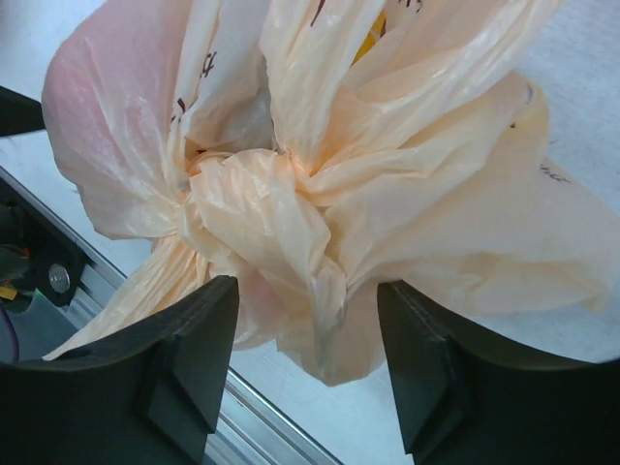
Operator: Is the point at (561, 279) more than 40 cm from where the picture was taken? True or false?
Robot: False
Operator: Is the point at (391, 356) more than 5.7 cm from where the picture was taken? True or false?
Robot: True
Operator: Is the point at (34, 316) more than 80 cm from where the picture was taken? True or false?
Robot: False
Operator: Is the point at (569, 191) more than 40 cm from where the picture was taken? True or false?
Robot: False
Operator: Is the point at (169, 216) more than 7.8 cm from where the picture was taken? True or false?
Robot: True
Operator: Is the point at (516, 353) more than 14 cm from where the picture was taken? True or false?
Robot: False
